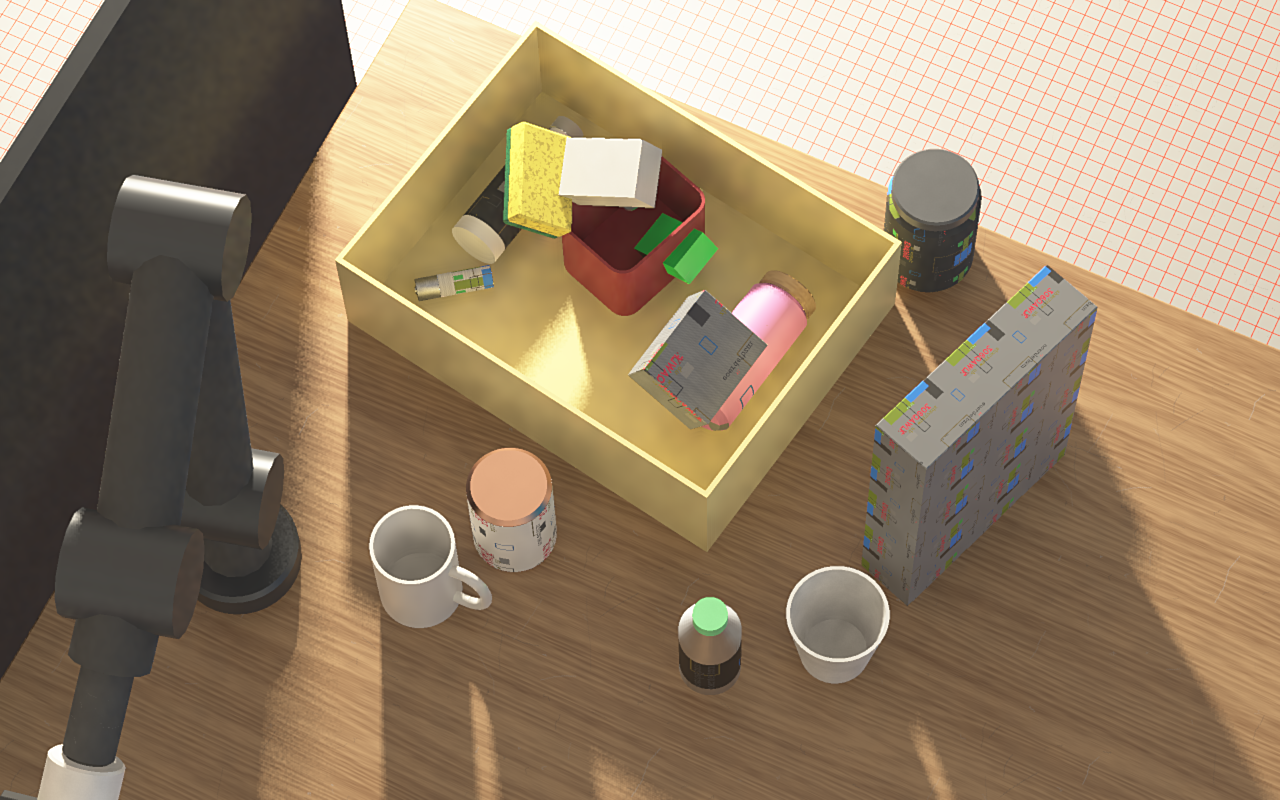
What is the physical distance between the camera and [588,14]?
4.143 meters

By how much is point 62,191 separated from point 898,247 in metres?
0.729

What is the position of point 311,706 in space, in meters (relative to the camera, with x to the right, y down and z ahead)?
(-0.285, 0.266, 3.017)

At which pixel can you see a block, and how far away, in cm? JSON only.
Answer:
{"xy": [610, 172], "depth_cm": 308.0}

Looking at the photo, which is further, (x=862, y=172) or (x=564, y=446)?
(x=862, y=172)

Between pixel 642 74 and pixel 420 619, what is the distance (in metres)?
1.237

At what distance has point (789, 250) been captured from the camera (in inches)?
125.83

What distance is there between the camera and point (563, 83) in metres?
3.229

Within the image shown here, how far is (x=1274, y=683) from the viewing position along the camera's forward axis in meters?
3.011

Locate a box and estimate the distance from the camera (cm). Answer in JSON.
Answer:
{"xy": [975, 434], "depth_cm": 282.3}

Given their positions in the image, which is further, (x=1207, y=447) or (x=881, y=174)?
(x=881, y=174)

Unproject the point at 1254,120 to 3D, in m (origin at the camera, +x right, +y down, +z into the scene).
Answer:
(0.718, -0.327, 4.065)

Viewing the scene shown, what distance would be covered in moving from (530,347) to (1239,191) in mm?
1191

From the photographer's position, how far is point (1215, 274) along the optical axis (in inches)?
156.70

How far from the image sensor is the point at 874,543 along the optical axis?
2998 mm

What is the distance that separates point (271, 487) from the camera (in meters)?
2.931

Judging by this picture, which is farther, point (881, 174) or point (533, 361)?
point (881, 174)

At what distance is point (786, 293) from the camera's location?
10.214ft

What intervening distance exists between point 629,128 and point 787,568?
450 millimetres
